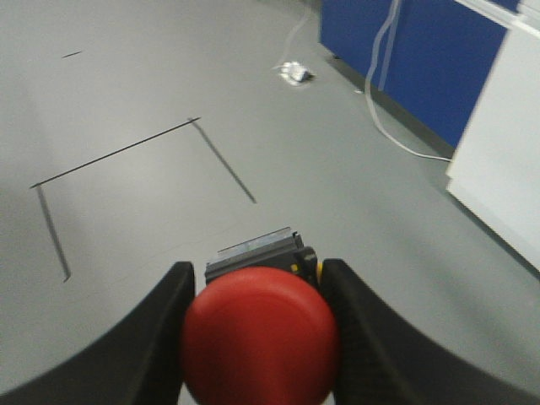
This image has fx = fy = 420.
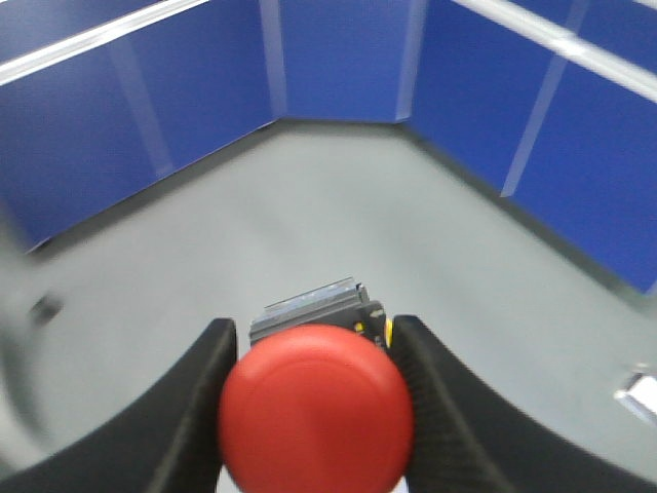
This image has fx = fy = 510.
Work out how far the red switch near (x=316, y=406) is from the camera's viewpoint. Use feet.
0.3 ft
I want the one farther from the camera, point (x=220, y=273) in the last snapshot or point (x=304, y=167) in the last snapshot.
point (x=304, y=167) in the last snapshot
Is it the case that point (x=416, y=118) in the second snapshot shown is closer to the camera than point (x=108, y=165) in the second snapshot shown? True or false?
false
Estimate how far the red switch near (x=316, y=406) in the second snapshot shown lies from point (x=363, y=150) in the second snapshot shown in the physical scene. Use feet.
5.0 ft
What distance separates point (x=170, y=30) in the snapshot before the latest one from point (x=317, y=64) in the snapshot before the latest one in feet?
2.6 ft
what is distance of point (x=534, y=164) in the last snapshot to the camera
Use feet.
4.3 ft
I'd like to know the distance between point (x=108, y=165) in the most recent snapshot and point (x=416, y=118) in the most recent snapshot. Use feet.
3.2 ft
